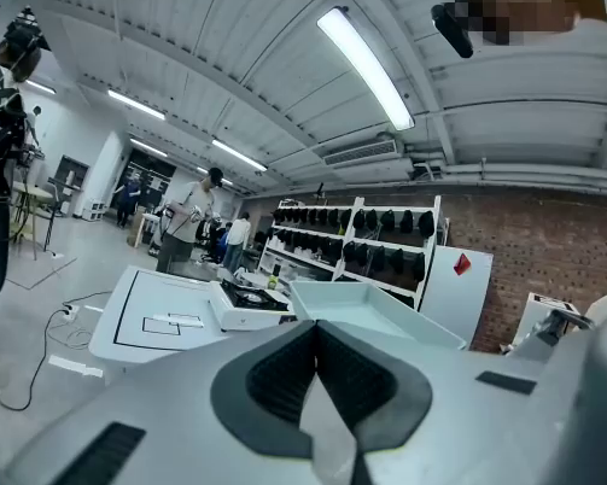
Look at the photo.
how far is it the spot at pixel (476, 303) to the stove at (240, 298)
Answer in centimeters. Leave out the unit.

174

